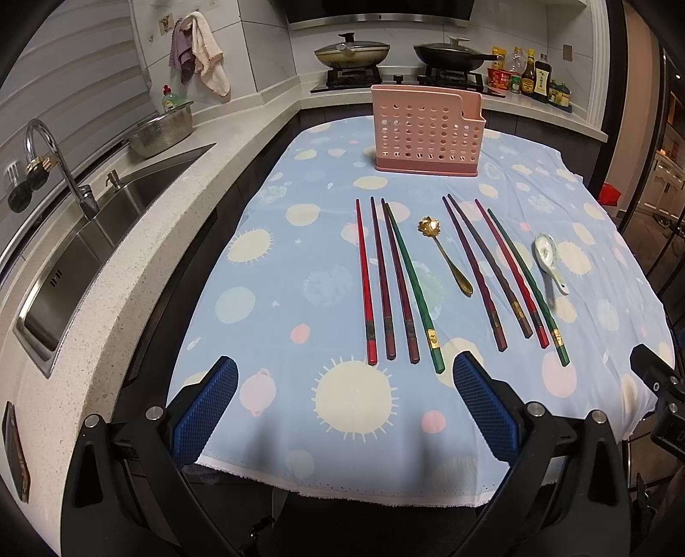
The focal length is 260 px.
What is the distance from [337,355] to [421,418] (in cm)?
8.9

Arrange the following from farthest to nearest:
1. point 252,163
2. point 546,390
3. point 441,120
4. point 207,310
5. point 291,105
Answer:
1. point 291,105
2. point 252,163
3. point 441,120
4. point 207,310
5. point 546,390

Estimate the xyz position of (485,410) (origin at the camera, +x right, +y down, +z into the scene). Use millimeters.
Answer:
(51, 47, 76)

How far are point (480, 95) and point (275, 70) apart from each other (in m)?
0.927

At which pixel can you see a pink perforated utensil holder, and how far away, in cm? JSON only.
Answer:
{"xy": [427, 131], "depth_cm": 35.3}

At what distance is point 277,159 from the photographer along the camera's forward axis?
1.964ft

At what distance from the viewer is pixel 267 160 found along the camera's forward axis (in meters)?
0.550

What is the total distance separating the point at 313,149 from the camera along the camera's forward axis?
50.6cm

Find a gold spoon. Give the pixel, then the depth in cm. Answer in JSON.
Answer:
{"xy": [460, 279], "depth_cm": 25.6}

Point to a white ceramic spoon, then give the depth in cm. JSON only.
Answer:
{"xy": [549, 259], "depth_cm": 25.4}

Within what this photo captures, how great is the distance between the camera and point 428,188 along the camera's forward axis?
0.375 meters

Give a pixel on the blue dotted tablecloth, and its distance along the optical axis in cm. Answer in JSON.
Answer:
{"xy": [274, 283], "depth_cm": 28.4}

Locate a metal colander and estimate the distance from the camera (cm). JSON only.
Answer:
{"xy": [163, 133], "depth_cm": 58.1}

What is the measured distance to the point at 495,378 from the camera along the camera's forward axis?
18.6 centimetres

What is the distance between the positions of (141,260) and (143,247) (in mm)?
29

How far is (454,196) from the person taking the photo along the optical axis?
357 mm

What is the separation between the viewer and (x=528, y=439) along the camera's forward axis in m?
0.050

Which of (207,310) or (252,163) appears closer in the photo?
(207,310)

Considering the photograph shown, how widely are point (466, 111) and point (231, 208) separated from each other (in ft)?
1.497

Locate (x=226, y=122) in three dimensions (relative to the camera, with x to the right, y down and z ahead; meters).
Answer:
(-0.374, -0.498, 0.676)

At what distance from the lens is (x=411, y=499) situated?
0.134m
